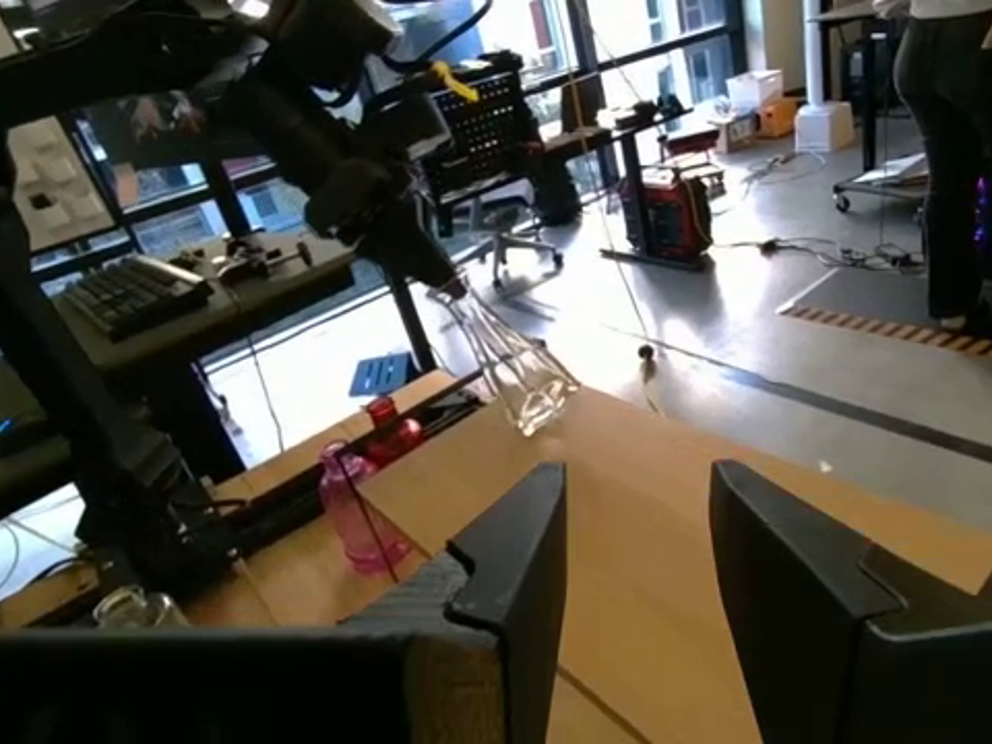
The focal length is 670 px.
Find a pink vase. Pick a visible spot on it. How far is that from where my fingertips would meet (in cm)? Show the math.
Where the fingertips would meet: at (644, 485), depth ≈ 10.9 cm
Pink vase: at (375, 546), depth ≈ 63.5 cm
Ahead = object depth - fingertip depth = 63.5 - 10.9 = 52.6 cm
Right of the fingertips ≈ -20.5 cm
Down from the fingertips ≈ 14.8 cm
Distance = sqrt(ahead^2 + right^2 + down^2) = sqrt(52.6^2 + (-20.5)^2 + 14.8^2) = 58.4 cm
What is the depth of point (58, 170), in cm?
243.1
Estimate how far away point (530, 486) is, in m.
0.090
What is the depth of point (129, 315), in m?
0.985
